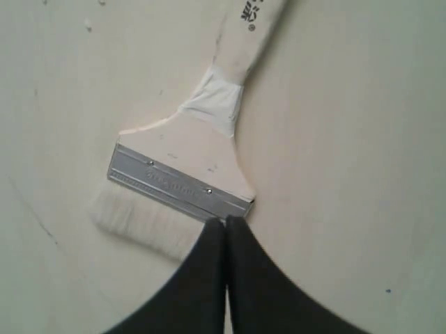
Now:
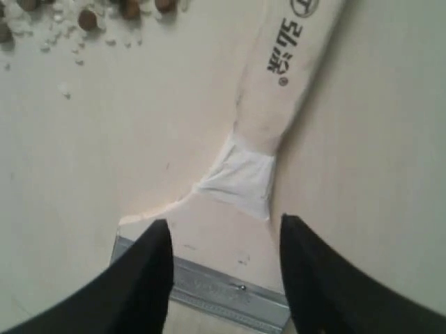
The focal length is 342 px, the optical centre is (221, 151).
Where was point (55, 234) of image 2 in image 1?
[65, 143]
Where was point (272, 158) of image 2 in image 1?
[239, 87]
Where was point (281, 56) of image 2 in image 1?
[252, 8]
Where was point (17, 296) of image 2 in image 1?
[26, 197]
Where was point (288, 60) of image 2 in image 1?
[256, 12]
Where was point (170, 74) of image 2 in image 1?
[170, 18]
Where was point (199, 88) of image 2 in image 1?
[191, 31]
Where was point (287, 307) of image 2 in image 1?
[243, 208]
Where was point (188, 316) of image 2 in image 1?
[165, 213]
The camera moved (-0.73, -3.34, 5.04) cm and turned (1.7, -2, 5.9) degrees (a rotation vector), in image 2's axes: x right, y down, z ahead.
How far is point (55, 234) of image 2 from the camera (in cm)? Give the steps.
Same point in image 1: (65, 143)
Lens distortion: small
Without the rotation = (65, 143) rotated by (-1.7, 2, -5.9) degrees = (80, 168)
Shift in y = 168 - 234 = -66 px
Pixels from centre = 168 - 151 = 17 px
Depth = (focal length · move down - pixels from centre · move ahead) / shift = (342 · (-3.34) - 17 · 5.04) / (-66) = (-1142.28 - 85.68) / (-66) = -1227.96 / (-66) = 18.6 cm
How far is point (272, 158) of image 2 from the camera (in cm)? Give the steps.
Same point in image 1: (239, 87)
Lens distortion: small
Without the rotation = (239, 87) rotated by (-1.7, 2, -5.9) degrees = (245, 95)
Shift in y = 95 - 158 = -63 px
Pixels from centre = 95 - 151 = -56 px
Depth = (focal length · move down - pixels from centre · move ahead) / shift = (342 · (-3.34) - (-56) · 5.04) / (-63) = (-1142.28 - (-282.24)) / (-63) = -860.04 / (-63) = 13.7 cm
